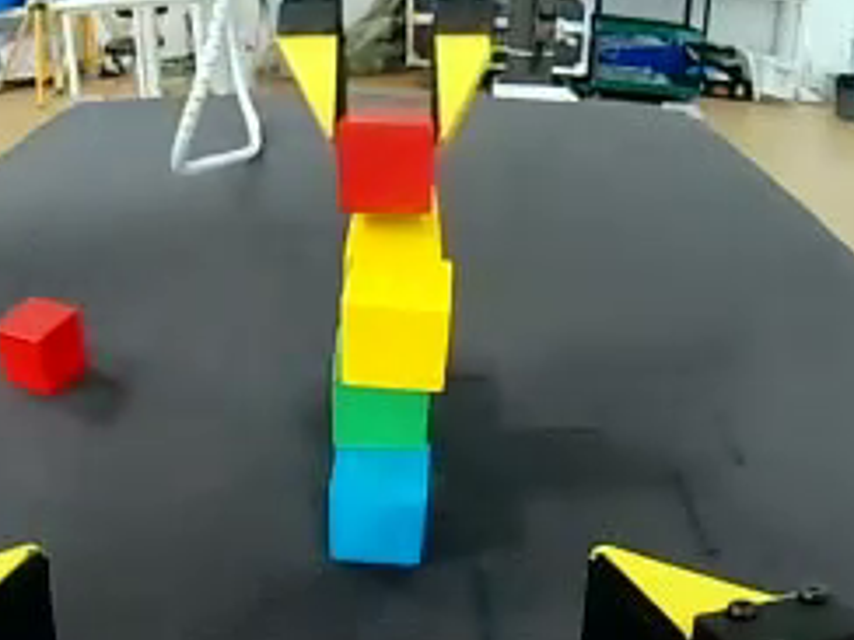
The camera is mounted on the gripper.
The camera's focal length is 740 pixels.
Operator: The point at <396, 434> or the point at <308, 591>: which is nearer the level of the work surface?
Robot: The point at <308, 591>
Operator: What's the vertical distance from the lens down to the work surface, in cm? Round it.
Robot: Approximately 19 cm
